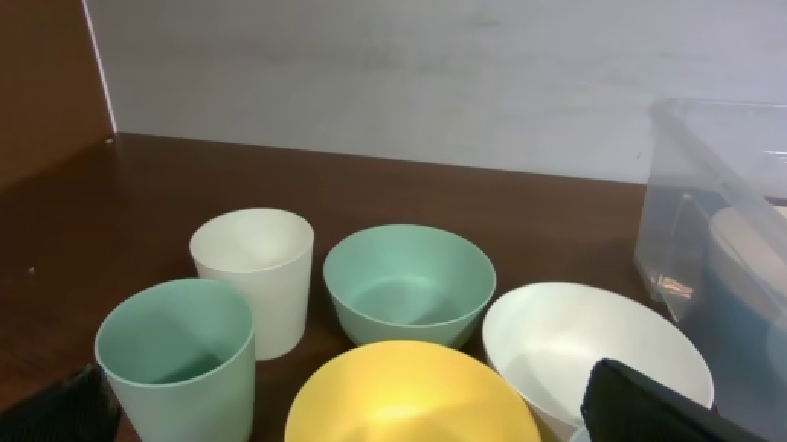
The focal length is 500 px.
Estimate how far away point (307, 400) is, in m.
0.25
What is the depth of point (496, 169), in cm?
61.3
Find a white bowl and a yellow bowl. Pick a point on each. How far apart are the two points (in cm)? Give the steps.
White bowl: at (558, 325), depth: about 34.1 cm
Yellow bowl: at (409, 419), depth: about 28.7 cm
Gap across the image: about 11.7 cm
Depth gap = 34.1 - 28.7 = 5.4 cm
Straight-line distance = sqrt(gap across the image^2 + depth gap^2) = sqrt(11.7^2 + 5.4^2) = 12.9 cm
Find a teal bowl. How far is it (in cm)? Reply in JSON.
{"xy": [409, 275], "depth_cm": 41.0}
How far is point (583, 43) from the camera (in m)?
0.53
